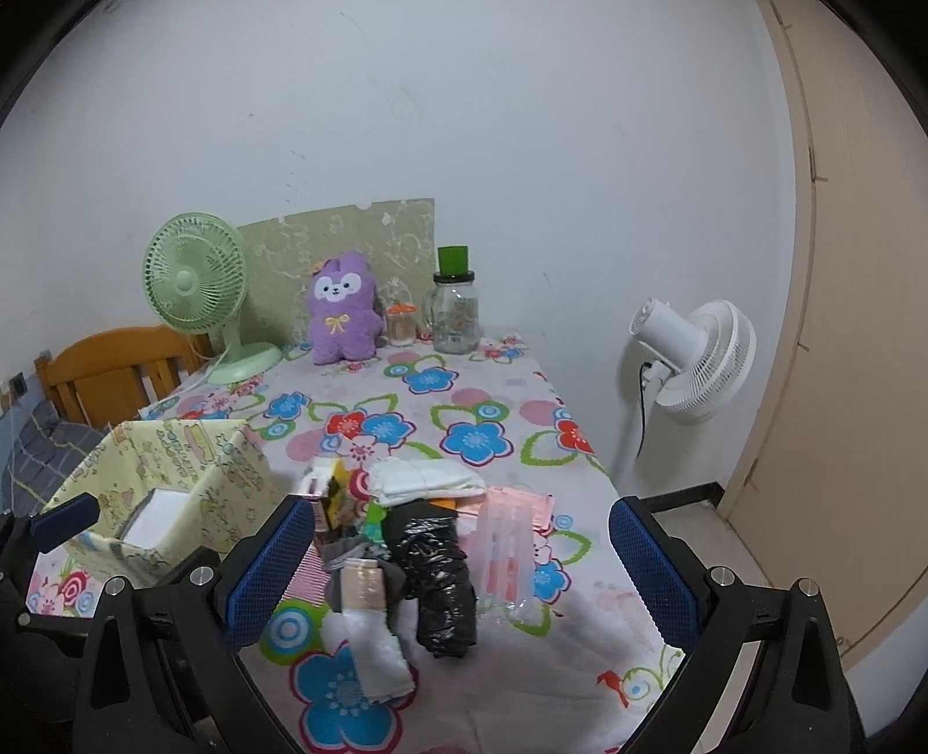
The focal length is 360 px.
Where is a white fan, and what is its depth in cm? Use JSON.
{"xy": [703, 352], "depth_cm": 58.7}
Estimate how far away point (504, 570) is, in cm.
22.7
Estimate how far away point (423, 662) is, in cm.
18.0
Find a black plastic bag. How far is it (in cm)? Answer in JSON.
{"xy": [420, 532], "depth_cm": 22.3}
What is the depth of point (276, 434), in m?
0.415
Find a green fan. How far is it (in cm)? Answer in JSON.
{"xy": [195, 276], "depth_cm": 42.9}
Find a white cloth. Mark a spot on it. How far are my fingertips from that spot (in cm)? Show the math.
Where the fingertips would meet: at (464, 496), depth ≈ 12.9 cm
White cloth: at (398, 480), depth ≈ 27.0 cm
Ahead = object depth − fingertip depth = 27.0 − 12.9 = 14.1 cm
Right of the fingertips ≈ -5.0 cm
Down from the fingertips ≈ 2.8 cm
Straight-line distance = √(ahead² + right² + down²) = √(14.1² + (-5.0)² + 2.8²) = 15.2 cm
